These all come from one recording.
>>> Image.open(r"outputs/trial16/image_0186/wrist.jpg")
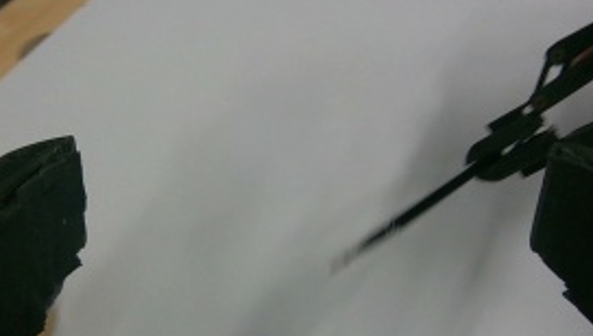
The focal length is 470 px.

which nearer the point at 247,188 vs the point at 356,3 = The point at 247,188
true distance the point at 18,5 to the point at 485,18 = 45 cm
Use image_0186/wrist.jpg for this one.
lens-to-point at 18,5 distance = 46 cm
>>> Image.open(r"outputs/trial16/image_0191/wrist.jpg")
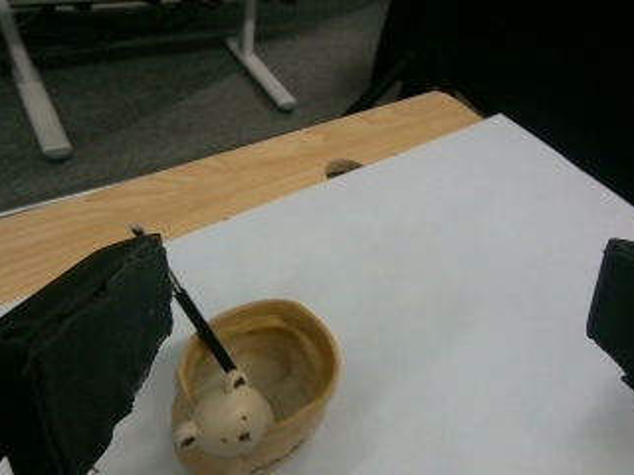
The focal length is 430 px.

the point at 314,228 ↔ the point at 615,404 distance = 27 cm
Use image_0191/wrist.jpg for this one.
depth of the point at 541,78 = 119 cm
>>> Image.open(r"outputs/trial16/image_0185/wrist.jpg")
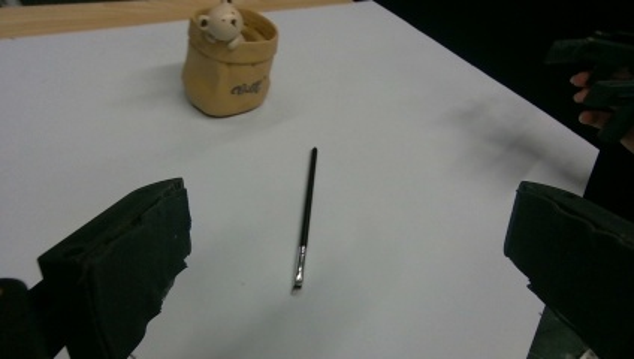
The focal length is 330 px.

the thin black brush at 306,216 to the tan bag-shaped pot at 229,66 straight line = 14 cm
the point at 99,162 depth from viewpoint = 24 cm
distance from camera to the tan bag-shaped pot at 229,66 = 28 cm
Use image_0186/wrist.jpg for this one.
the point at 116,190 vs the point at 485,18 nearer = The point at 116,190
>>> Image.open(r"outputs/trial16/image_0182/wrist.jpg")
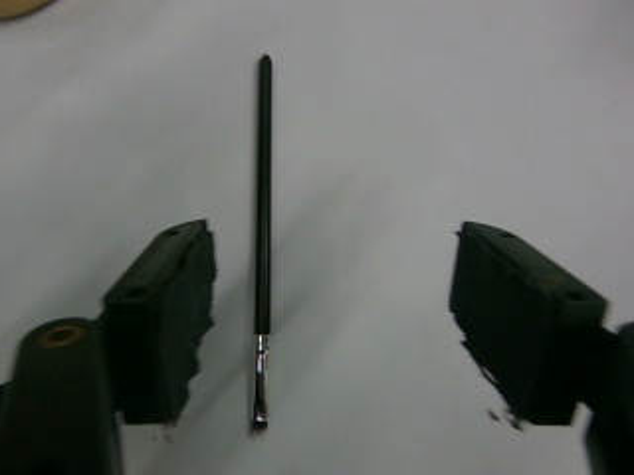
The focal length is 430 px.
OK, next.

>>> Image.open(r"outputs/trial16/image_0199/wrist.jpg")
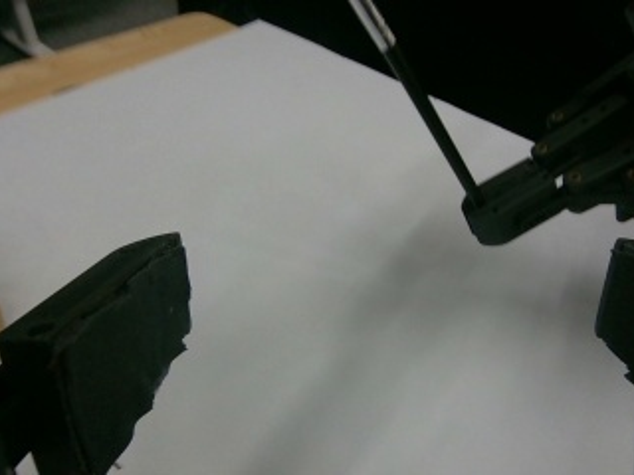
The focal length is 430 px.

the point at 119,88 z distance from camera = 41 cm
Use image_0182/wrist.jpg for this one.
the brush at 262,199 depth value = 17 cm
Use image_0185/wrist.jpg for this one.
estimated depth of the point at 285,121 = 34 cm
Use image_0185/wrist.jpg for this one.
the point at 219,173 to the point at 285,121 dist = 10 cm
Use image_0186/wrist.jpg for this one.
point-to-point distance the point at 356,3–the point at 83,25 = 25 cm
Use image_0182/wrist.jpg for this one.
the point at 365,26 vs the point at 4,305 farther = The point at 365,26
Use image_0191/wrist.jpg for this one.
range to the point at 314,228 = 37 cm
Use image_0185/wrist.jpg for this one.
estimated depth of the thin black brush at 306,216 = 27 cm
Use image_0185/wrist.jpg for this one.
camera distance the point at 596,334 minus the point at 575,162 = -40 cm
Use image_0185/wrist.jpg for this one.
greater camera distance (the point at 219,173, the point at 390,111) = The point at 390,111
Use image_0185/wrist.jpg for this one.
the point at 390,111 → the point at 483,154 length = 13 cm
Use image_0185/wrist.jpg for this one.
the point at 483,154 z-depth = 41 cm
